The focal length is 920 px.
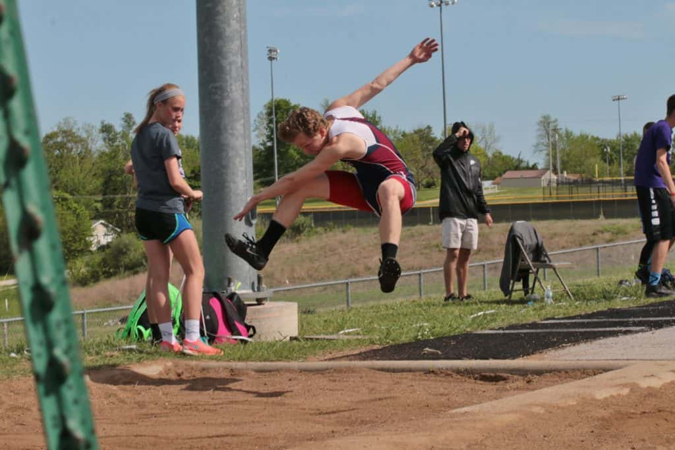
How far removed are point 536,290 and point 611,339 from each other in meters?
8.10

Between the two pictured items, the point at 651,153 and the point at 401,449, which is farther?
the point at 651,153

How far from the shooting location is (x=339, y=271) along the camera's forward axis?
47.5 metres

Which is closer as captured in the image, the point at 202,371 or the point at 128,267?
the point at 202,371

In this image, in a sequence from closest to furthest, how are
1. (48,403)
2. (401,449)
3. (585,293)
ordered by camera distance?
(48,403) → (401,449) → (585,293)

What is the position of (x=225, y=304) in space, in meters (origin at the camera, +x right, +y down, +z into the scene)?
(-1.08, 0.77, 8.89)

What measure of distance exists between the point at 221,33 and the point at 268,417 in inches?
206

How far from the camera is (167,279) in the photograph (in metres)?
7.73

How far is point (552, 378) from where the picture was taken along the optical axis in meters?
5.71

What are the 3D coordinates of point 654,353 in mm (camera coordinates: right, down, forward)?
(2104, 852, 6082)

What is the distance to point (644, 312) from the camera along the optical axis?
29.8ft

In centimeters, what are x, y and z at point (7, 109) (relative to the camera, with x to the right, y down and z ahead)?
(-40, -14, 110)

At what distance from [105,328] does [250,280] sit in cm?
586

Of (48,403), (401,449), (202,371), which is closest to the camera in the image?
(48,403)

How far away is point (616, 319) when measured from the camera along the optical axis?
8.63m

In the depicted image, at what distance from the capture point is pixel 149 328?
351 inches

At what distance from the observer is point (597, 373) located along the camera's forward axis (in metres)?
5.68

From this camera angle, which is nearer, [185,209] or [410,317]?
[185,209]

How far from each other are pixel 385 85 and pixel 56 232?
264 inches

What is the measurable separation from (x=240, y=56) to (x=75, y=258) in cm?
5517

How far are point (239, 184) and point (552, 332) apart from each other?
349cm

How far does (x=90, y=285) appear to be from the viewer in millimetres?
54594

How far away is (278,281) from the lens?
4512cm
